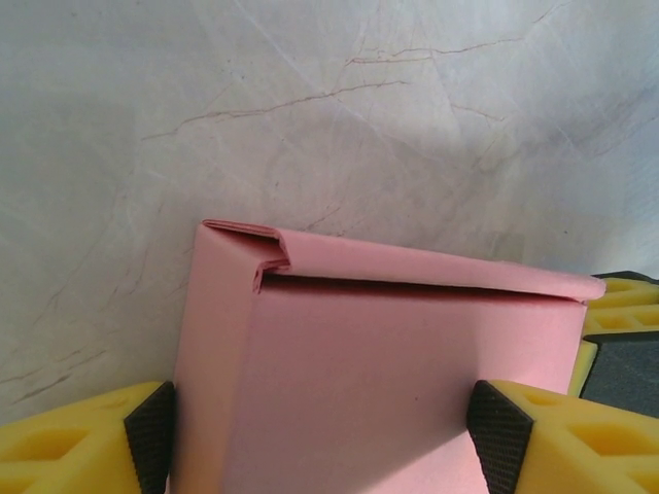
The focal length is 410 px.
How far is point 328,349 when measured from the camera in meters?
0.072

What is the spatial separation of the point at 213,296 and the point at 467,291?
0.190 feet

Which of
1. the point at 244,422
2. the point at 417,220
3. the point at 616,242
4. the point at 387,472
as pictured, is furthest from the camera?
the point at 616,242

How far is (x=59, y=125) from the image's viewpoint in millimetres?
72

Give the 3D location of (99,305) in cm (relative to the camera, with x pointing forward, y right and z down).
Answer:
(8.2, -4.6, 1.2)

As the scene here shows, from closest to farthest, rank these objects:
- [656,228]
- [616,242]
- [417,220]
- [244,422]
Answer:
1. [244,422]
2. [417,220]
3. [616,242]
4. [656,228]

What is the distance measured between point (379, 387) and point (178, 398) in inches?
1.72

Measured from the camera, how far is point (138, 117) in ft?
0.260

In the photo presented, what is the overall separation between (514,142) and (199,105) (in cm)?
11.4

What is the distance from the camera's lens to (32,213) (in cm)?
7.3

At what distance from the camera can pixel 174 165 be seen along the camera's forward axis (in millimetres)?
85

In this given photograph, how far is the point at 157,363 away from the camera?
91mm

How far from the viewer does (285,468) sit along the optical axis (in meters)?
0.072

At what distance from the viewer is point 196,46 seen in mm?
82

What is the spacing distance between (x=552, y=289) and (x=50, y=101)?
122mm

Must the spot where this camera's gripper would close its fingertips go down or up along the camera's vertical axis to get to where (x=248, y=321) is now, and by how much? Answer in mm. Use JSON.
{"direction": "up", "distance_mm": 24}

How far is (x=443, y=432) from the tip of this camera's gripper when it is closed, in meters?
0.029

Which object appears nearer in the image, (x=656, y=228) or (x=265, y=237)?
(x=265, y=237)

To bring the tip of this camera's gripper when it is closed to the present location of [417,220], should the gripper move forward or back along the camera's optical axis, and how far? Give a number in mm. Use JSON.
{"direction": "forward", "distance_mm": 35}

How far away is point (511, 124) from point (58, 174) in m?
0.139

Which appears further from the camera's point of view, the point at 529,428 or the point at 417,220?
the point at 417,220

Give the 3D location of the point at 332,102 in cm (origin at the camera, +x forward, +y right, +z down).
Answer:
(10.2, 0.2, -3.7)

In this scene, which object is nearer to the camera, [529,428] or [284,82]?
[529,428]

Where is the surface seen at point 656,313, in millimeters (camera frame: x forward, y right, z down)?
(150, 125, 24)

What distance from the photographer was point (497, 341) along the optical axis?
100mm

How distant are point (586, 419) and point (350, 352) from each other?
1.66 inches

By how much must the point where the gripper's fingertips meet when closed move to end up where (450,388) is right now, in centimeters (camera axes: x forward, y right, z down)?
(0.0, 2.9, -0.3)
